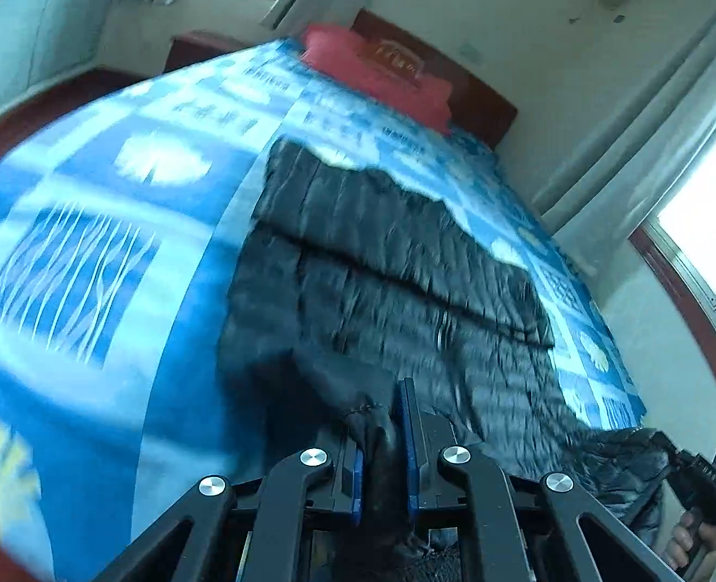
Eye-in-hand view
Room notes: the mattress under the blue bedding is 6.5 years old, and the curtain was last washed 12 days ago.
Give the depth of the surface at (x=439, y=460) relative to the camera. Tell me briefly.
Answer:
Estimated at 7.4 cm.
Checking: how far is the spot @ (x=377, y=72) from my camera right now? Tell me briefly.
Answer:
Roughly 131.1 cm from the viewpoint.
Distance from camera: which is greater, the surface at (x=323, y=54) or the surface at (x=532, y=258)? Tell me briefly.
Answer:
Looks like the surface at (x=323, y=54).
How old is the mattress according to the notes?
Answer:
The mattress is 6.5 years old.
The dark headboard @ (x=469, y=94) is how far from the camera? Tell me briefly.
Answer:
Roughly 165.1 cm.
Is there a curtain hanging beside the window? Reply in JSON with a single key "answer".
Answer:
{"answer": "yes"}
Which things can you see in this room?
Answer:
There is a bed with a patterned blue and white cover, a red pillow or cushion, a wooden headboard, a black padded garment, a grey curtain, a window and a black gripper.
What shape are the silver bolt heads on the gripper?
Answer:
Round, like small discs
